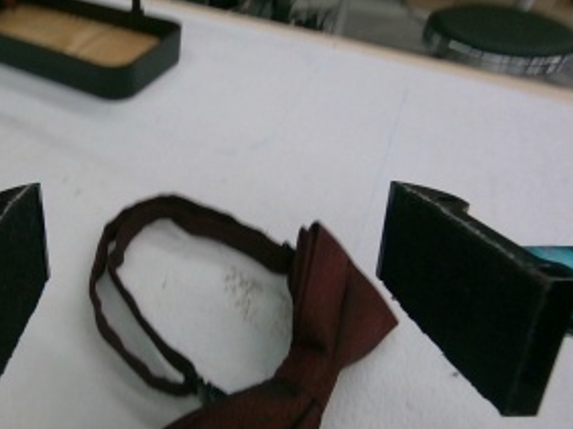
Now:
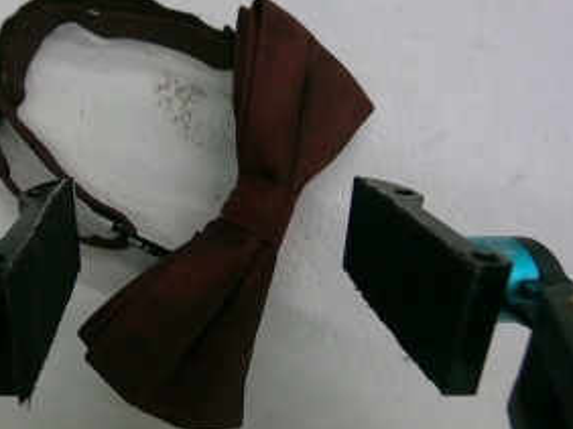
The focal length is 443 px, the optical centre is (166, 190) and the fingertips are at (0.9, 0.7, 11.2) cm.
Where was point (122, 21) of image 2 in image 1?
[208, 225]
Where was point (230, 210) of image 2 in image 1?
[284, 371]
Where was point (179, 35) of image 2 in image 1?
[249, 242]
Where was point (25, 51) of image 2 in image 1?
[130, 232]
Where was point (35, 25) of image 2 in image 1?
[144, 215]
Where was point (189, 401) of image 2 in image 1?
out of view
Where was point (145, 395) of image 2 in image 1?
out of view
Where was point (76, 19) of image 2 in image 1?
[173, 216]
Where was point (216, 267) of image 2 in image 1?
[272, 412]
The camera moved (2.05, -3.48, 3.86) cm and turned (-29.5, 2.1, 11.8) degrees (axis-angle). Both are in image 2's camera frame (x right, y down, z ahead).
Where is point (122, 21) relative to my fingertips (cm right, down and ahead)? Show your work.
Match in image 1: (208, 225)
Lens distortion: small
Corrected for the turn = (208, 225) rotated by (29.5, -2.1, -11.8) degrees = (176, -23)
Parallax in x = 176 − 122 = 54 px
Pixels from centre = 176 − 166 = 10 px
Depth = (focal length × move right − pixels from centre × move ahead) / parallax = (443 × 2.05 − 10 × 3.86) / 54 = (908.15 − 38.6) / 54 = 869.55 / 54 = 16.1 cm
Right of the camera = (x − centre x) × depth / focal length = (122 − 166) × 16.1 / 443 = -1.6 cm
Down from the camera = (y − centre y) × depth / focal length = (21 − 190) × 16.1 / 443 = -6.1 cm
From the fingertips = (right, down, depth) − fingertips = (-1.6, -6.1, 16.1) − (0.9, 0.7, 11.2) = (-2.5, -6.8, 4.9) cm
Would the fingertips close on that exact spot? no
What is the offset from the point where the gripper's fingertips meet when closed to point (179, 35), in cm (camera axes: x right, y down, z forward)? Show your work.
Match in image 1: (249, 242)
Lens distortion: small
Corrected for the turn = (249, 242) rotated by (29.5, -2.1, -11.8) degrees = (223, -13)
Parallax in y = -13 − 35 = -48 px
Pixels from centre = -13 − 190 = -203 px
Depth = (focal length × move down − pixels from centre × move ahead) / parallax = (443 × (-3.48) − (-203) × 3.86) / (-48) = (-1541.64 − (-783.58)) / (-48) = -758.06 / (-48) = 15.8 cm
Right of the camera = (x − centre x) × depth / focal length = (179 − 166) × 15.8 / 443 = 0.5 cm
Down from the camera = (y − centre y) × depth / focal length = (35 − 190) × 15.8 / 443 = -5.5 cm
From the fingertips = (right, down, depth) − fingertips = (0.5, -5.5, 15.8) − (0.9, 0.7, 11.2) = (-0.4, -6.2, 4.6) cm
Would the fingertips close on that exact spot? no
